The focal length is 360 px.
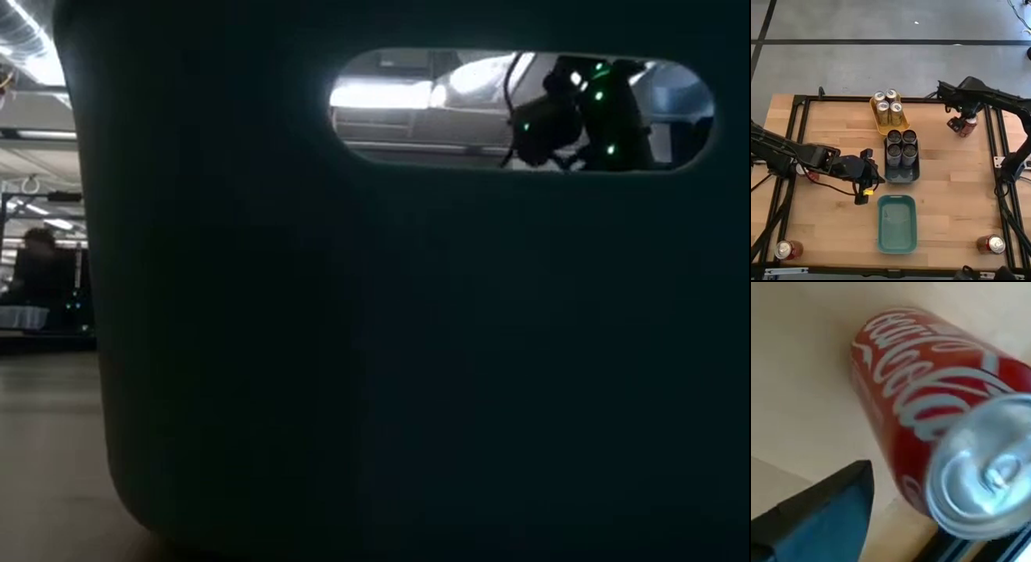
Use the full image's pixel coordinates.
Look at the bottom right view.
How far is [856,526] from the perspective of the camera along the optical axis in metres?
0.095

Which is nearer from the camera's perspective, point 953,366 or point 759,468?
point 953,366

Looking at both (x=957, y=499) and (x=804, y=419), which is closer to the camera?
(x=957, y=499)

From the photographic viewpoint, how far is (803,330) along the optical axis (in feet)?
0.659

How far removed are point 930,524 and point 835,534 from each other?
213mm

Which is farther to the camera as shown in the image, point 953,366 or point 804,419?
point 804,419

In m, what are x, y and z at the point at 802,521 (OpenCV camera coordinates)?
(-0.016, 0.018, 0.072)

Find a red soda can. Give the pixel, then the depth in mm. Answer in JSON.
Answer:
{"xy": [956, 454], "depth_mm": 105}

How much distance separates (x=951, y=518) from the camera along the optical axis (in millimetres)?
112

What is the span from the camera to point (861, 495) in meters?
0.097

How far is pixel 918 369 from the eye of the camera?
0.416ft

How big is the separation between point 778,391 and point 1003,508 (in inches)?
5.63

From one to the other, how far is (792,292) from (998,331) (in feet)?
0.402

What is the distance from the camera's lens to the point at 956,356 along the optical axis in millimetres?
124

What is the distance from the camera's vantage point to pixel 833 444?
0.768ft

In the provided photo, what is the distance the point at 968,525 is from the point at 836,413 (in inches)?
5.11

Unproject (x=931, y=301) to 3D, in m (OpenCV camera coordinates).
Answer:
(0.024, -0.069, 0.209)

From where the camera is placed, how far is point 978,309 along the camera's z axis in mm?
217
